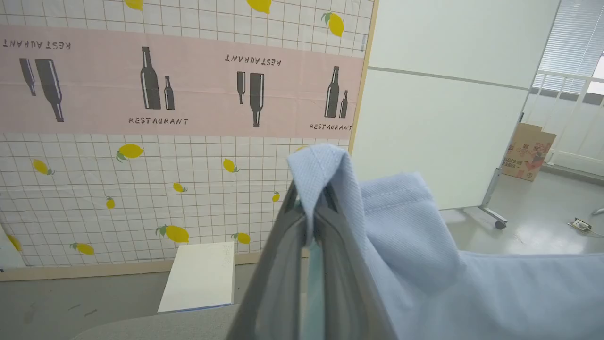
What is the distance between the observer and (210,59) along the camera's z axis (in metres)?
0.70

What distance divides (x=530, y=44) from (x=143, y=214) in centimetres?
201.6

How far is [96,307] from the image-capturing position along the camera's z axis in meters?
0.81

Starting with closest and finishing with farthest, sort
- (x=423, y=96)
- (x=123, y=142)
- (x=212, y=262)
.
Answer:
(x=123, y=142), (x=212, y=262), (x=423, y=96)

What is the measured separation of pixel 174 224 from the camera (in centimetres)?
89.3

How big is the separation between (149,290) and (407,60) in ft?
4.78

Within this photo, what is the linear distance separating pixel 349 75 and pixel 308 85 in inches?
6.27

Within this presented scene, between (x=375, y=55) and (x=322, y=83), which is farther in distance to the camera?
(x=375, y=55)

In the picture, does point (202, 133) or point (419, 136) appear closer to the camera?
point (202, 133)

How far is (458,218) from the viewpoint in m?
1.59

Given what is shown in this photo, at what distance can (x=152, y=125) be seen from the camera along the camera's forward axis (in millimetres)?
735

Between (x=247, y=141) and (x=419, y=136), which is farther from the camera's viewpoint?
(x=419, y=136)

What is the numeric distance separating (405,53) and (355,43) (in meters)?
0.33

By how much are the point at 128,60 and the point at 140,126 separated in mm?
198

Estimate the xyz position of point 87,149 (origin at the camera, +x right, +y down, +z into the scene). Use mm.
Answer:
(-684, -36, 711)

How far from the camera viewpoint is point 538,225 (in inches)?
61.36

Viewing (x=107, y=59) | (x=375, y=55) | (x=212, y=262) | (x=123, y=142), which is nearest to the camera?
(x=107, y=59)

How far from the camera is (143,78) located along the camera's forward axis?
678mm

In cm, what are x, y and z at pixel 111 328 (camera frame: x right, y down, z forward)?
(-38.7, 34.3, 44.2)

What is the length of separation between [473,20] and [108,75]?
145.2 cm

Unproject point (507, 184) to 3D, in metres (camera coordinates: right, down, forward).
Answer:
(1.982, 0.226, 2.128)

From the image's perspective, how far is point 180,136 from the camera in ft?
2.53

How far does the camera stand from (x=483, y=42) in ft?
3.53
